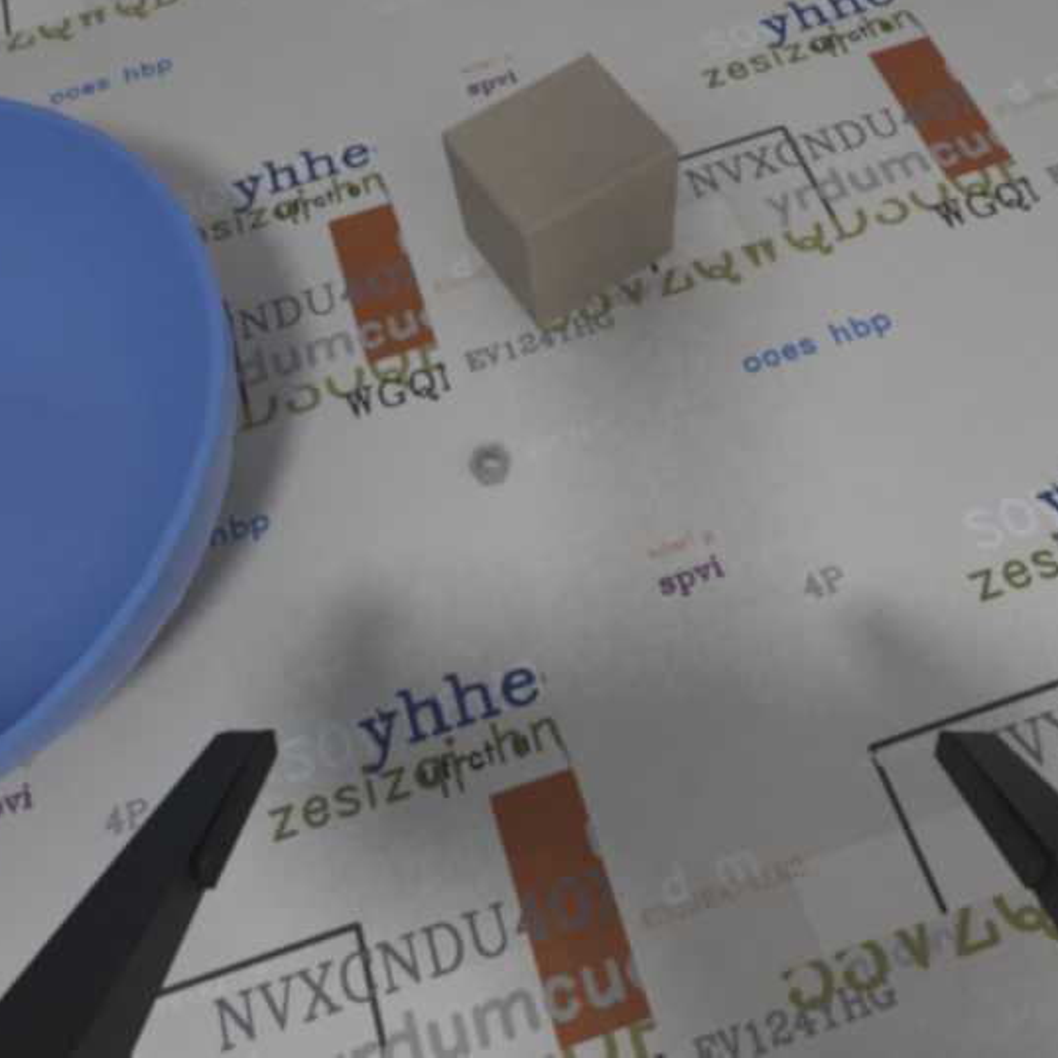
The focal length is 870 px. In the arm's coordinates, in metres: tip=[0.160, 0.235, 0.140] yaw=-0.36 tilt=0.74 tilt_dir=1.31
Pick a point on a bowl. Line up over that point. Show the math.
Bowl: pixel (10, 438)
Spot straight below the gripper: (612, 781)
Offset right in the image ≈ -0.169 m
Offset up in the image ≈ 0.094 m
Image right, in the arm's axes = (cos(yaw), sin(yaw)) = (cos(-0.36), sin(-0.36)) = (0.936, -0.352)
Image up, in the arm's axes = (-sin(yaw), cos(yaw)) = (0.352, 0.936)
Move = offset right · image right + offset up · image up = -0.169 · (0.936, -0.352) + 0.094 · (0.352, 0.936) = (-0.125, 0.147) m
New position = tip + move = (0.160, 0.235) + (-0.125, 0.147) = (0.035, 0.382) m
Distance to move = √((-0.125)² + 0.147²) = 0.193 m
Lined up already (within 0.02 m)? 0.193 ≥ 0.02, so no
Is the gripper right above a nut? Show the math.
Nut: pixel (487, 456)
Spot straight below the gripper: (612, 781)
Offset right in the image ≈ -0.032 m
Offset up in the image ≈ 0.085 m
Image right, in the arm's axes = (cos(yaw), sin(yaw)) = (cos(-0.36), sin(-0.36)) = (0.936, -0.352)
Image up, in the arm's axes = (-sin(yaw), cos(yaw)) = (0.352, 0.936)
Move = offset right · image right + offset up · image up = -0.032 · (0.936, -0.352) + 0.085 · (0.352, 0.936) = (0.000, 0.091) m
New position = tip + move = (0.160, 0.235) + (0.000, 0.091) = (0.160, 0.326) m
Distance to move = √(0.000² + 0.091²) = 0.091 m
Lined up (within 0.02 m)? 0.091 ≥ 0.02, so no
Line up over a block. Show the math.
Block: pixel (564, 188)
Spot straight below the gripper: (612, 781)
Offset right in the image ≈ -0.008 m
Offset up in the image ≈ 0.139 m
Image right, in the arm's axes = (cos(yaw), sin(yaw)) = (cos(-0.36), sin(-0.36)) = (0.936, -0.352)
Image up, in the arm's axes = (-sin(yaw), cos(yaw)) = (0.352, 0.936)
Move = offset right · image right + offset up · image up = -0.008 · (0.936, -0.352) + 0.139 · (0.352, 0.936) = (0.041, 0.133) m
New position = tip + move = (0.160, 0.235) + (0.041, 0.133) = (0.201, 0.368) m
Distance to move = √(0.041² + 0.133²) = 0.139 m
Lined up already (within 0.02 m)? 0.139 ≥ 0.02, so no
